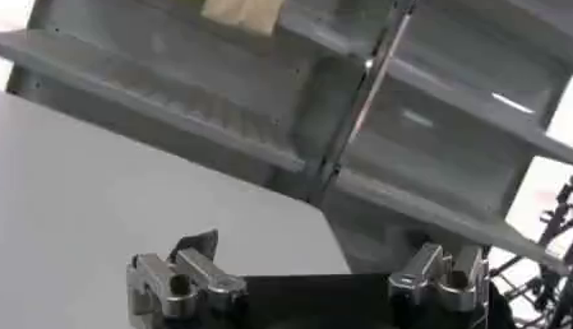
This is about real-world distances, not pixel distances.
Straight-line distance, the point at (352,211) to the point at (77,80): 1.039 metres.
The point at (375,115) sits 1.562 metres from the camera.
The camera sees the point at (77,80) at a depth of 1.073 metres.
The actual distance between the point at (304,205) and the point at (64,248) is close to 0.401 metres.
The point at (200,223) lies at roughly 0.477 metres from the camera.
